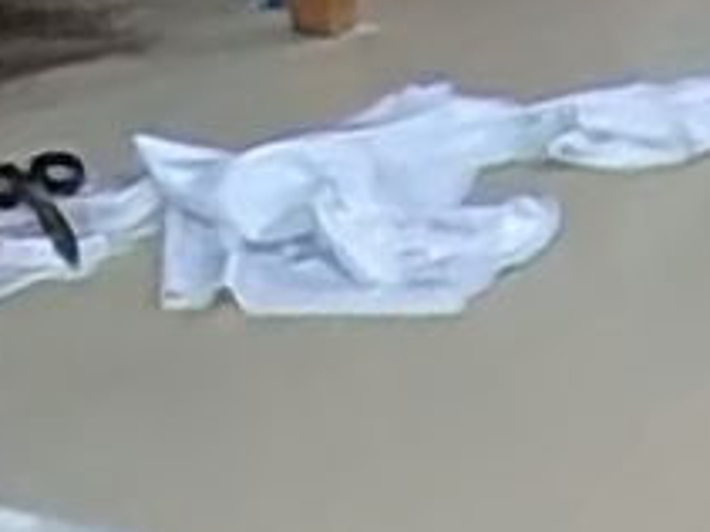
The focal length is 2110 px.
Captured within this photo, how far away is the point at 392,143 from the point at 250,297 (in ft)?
0.703

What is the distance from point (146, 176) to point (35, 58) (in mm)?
300

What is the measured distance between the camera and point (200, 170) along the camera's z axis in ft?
4.657

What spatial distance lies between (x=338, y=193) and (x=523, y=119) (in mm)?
162

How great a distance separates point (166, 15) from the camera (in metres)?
1.702

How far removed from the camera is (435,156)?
4.741 ft

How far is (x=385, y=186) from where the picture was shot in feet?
4.620

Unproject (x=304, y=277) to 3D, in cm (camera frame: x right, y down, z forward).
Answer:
(-3.0, 0.7, 130.1)

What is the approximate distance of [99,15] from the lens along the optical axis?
5.791 feet

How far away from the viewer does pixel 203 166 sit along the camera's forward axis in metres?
1.425

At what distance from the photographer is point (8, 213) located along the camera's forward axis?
143.0 cm

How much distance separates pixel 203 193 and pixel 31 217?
11.6 cm

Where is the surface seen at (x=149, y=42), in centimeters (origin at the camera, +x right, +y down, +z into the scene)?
(-15.7, -17.4, 168.9)

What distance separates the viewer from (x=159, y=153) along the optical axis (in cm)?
144.8

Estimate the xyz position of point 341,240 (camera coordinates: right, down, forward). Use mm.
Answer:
(-8, -16, 1340)

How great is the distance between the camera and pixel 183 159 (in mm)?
1432

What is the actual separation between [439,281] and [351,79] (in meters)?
0.584

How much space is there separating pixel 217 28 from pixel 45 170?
29.5 centimetres
